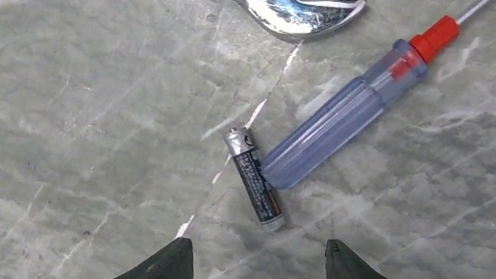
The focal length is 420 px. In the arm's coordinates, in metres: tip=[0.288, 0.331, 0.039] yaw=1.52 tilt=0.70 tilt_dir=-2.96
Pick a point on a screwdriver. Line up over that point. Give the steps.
Screwdriver: at (349, 114)
Going straight down, the gripper lands at: (269, 229)
Offset right in the picture: about 0.031 m
Offset up in the picture: about 0.046 m
Picture right, in the arm's axes = (cos(yaw), sin(yaw)) = (cos(1.52), sin(1.52)) = (0.051, 0.999)
Picture up, in the arm's axes = (-sin(yaw), cos(yaw)) = (-0.999, 0.051)
Move = offset right * picture right + offset up * picture up = 0.031 * (0.051, 0.999) + 0.046 * (-0.999, 0.051) = (-0.044, 0.033) m
New position = tip + move = (0.288, 0.331) + (-0.044, 0.033) = (0.244, 0.364) m
Length of the move = sqrt((-0.044)^2 + 0.033^2) = 0.055 m
Lined up to begin with (within 0.02 m)? 0.055 >= 0.02, so no
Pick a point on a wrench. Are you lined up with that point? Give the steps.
Wrench: at (276, 22)
Going straight down, the gripper lands at: (269, 229)
Offset right in the picture: about 0.004 m
Offset up in the picture: about 0.079 m
Picture right, in the arm's axes = (cos(yaw), sin(yaw)) = (cos(1.52), sin(1.52)) = (0.051, 0.999)
Picture up, in the arm's axes = (-sin(yaw), cos(yaw)) = (-0.999, 0.051)
Move = offset right * picture right + offset up * picture up = 0.004 * (0.051, 0.999) + 0.079 * (-0.999, 0.051) = (-0.079, 0.008) m
New position = tip + move = (0.288, 0.331) + (-0.079, 0.008) = (0.209, 0.339) m
Length of the move = sqrt((-0.079)^2 + 0.008^2) = 0.079 m
Lined up (within 0.02 m)? 0.079 >= 0.02, so no
